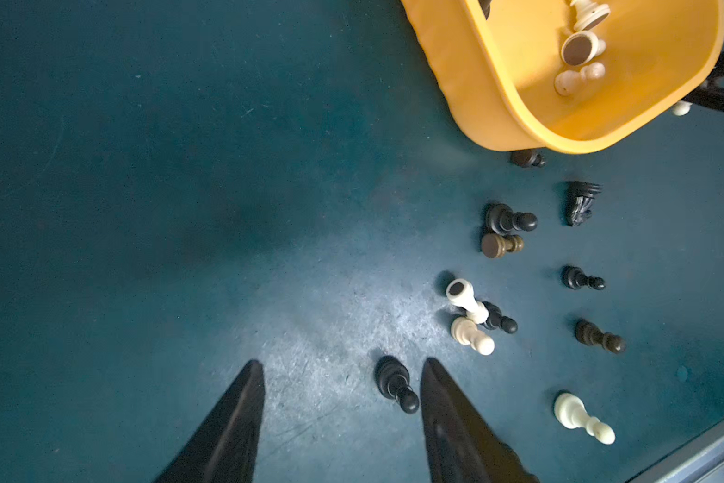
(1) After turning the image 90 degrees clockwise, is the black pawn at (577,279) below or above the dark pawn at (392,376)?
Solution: below
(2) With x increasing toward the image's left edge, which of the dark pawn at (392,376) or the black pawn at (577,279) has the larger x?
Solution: the dark pawn
